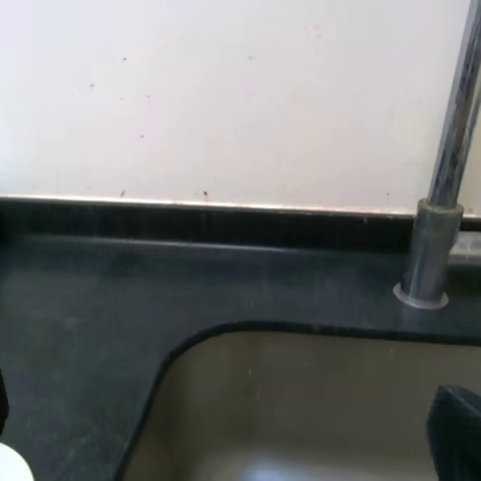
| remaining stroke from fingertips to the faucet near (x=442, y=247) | 26 centimeters |
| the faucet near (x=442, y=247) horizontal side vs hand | right |
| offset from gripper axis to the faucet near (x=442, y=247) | right: 19 centimeters, down: 11 centimeters |
